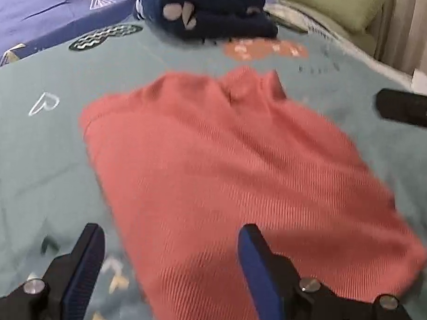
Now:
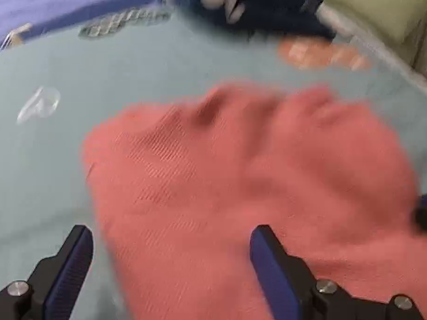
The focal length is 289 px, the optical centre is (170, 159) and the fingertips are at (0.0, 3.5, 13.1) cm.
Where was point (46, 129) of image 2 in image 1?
[51, 122]
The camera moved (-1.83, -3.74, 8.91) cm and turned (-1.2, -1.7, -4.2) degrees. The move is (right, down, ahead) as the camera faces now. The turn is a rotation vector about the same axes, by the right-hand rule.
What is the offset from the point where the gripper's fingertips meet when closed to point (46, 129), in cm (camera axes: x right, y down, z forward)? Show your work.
Same point in image 1: (51, 122)
Lens distortion: too large to triangulate
Estimated depth ~ 21.8 cm
Right of the camera ~ -10.1 cm
Down from the camera ~ -2.4 cm
Offset = (right, down, depth) - fingertips = (-10.1, -2.4, 21.8) - (0.0, 3.5, 13.1) = (-10.1, -5.9, 8.7) cm
Would the fingertips close on that exact spot? no
